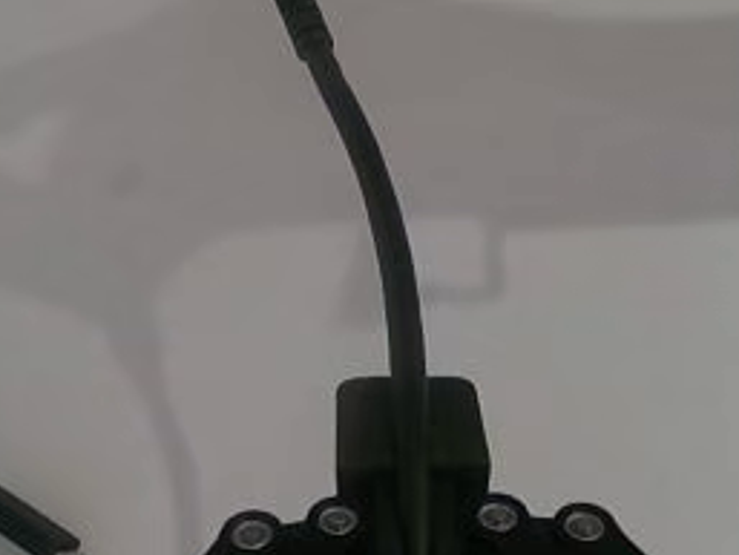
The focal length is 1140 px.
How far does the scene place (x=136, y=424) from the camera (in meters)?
0.267

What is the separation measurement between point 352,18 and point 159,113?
0.215ft

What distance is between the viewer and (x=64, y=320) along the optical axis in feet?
0.930

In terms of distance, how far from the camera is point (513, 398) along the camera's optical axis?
0.268m

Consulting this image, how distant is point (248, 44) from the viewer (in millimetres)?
336

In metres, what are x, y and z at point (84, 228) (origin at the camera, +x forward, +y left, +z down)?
(0.299, 0.075, -0.013)

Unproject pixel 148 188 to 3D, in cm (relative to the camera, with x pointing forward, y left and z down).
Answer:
(30.7, 6.0, -2.4)

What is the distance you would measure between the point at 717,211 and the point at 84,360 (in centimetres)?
16.7

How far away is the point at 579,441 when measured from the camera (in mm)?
261

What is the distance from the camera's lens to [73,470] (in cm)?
26.1

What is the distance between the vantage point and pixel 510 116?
0.317 m

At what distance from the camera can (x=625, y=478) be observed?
0.839ft

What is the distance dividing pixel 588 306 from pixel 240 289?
87 mm

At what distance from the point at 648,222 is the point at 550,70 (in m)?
0.059

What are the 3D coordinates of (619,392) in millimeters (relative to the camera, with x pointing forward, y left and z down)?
(268, -59, 27)

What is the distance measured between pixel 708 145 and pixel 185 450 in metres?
0.163

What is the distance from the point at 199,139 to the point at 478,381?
0.351 ft

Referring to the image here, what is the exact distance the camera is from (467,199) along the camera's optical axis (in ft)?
0.987
